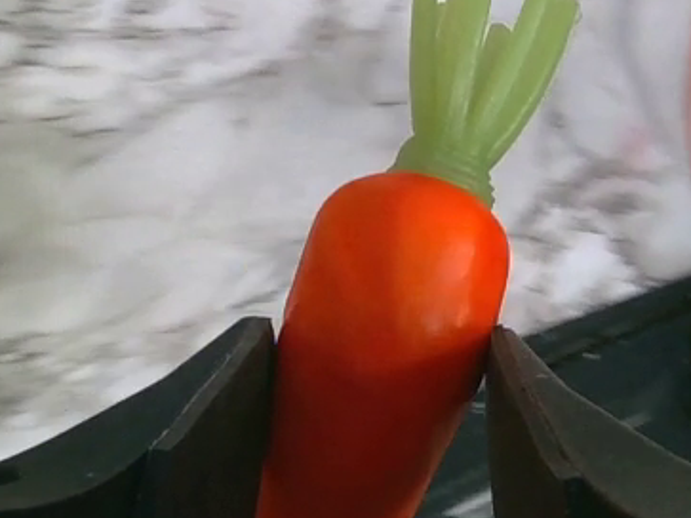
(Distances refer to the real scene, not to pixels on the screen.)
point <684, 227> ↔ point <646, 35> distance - 5.2 inches.
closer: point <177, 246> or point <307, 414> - Point <307, 414>.
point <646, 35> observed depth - 17.0 inches.
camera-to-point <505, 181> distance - 16.1 inches.
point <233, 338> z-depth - 5.2 inches.
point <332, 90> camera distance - 13.8 inches.
